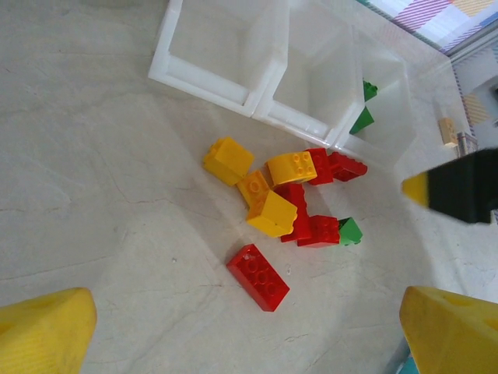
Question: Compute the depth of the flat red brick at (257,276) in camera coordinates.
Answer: About 307 millimeters

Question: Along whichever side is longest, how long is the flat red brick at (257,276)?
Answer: About 68 millimeters

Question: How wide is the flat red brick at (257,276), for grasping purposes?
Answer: About 36 millimeters

